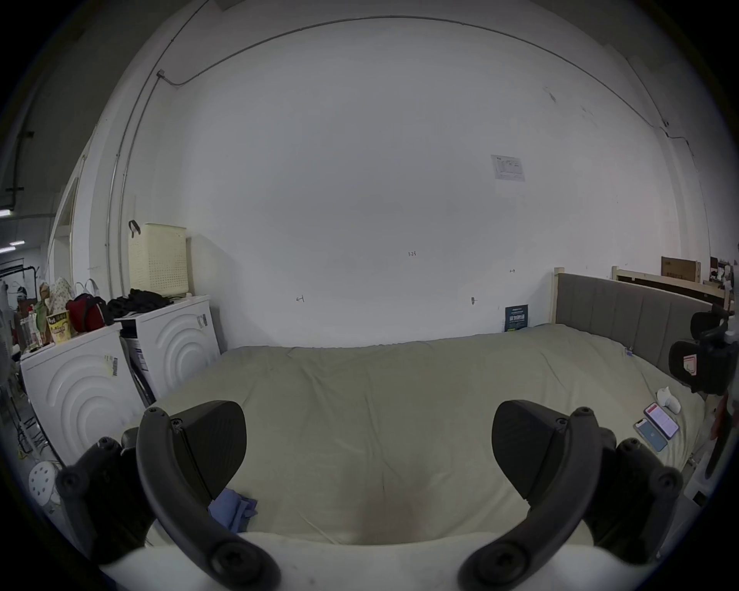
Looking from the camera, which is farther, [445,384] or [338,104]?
[338,104]

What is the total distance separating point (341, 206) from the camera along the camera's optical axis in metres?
1.117

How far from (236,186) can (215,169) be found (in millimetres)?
288

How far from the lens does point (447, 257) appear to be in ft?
3.706

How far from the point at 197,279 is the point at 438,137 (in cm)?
183.6

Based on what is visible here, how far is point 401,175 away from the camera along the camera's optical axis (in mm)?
1073

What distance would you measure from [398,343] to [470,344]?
406 mm

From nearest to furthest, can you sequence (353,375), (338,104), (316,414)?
1. (316,414)
2. (353,375)
3. (338,104)

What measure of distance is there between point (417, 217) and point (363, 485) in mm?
1149

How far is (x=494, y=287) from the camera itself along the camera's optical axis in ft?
3.743

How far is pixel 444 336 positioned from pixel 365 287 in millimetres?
532

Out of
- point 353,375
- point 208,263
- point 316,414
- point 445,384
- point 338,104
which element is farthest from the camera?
point 208,263

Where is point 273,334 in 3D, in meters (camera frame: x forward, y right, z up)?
(1.257, -0.593, -0.237)

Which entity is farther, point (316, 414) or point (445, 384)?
point (445, 384)

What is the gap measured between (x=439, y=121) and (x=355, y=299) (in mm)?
1197

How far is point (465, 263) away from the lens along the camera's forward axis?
1130 millimetres

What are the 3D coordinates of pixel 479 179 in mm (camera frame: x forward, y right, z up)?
(1046, 632, 678)

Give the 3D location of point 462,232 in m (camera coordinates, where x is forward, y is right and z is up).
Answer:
(1.105, 0.511, 0.351)

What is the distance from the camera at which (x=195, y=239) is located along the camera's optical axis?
1.194 m

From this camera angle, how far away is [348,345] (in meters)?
1.231

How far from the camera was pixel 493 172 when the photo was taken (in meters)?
1.031

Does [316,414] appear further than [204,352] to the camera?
No

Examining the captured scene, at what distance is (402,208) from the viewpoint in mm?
1103
